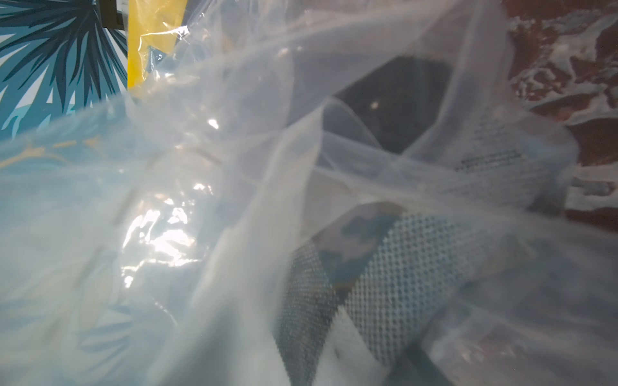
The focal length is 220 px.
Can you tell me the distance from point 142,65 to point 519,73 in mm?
423

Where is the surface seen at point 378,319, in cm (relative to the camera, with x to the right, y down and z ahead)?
(2.5, 4.1, 7.3)

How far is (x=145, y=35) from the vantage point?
0.27m

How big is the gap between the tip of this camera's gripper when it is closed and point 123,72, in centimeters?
63.4

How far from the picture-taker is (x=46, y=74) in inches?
16.48

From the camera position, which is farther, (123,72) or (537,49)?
(123,72)

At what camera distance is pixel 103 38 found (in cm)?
45.7

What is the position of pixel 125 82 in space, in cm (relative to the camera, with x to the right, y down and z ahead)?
(-40.1, -22.5, 48.8)

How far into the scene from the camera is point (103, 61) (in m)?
0.46

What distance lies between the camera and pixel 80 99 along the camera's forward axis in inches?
17.76

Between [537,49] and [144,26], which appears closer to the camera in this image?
[537,49]

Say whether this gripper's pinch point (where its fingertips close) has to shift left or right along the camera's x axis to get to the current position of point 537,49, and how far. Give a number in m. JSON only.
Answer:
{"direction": "right", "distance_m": 0.124}

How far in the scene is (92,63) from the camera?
0.45m

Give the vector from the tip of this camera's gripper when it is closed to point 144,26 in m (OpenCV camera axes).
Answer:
(-0.193, -0.234, 0.166)

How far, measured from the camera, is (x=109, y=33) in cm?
46.2

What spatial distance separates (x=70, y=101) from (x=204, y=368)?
2.062 feet

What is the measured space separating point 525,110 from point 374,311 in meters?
0.13

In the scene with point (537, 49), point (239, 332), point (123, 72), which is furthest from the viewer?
point (123, 72)

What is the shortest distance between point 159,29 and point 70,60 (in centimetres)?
35.5

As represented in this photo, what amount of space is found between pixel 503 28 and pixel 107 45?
66.4cm

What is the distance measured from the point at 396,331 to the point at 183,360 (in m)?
0.13

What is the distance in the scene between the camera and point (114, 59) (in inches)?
18.58

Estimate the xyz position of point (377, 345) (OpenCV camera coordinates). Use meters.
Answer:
(0.025, 0.049, 0.074)

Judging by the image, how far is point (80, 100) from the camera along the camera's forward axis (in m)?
0.45

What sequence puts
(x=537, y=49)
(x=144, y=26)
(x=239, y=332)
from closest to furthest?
(x=239, y=332) < (x=537, y=49) < (x=144, y=26)

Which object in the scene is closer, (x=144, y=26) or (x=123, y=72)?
(x=144, y=26)
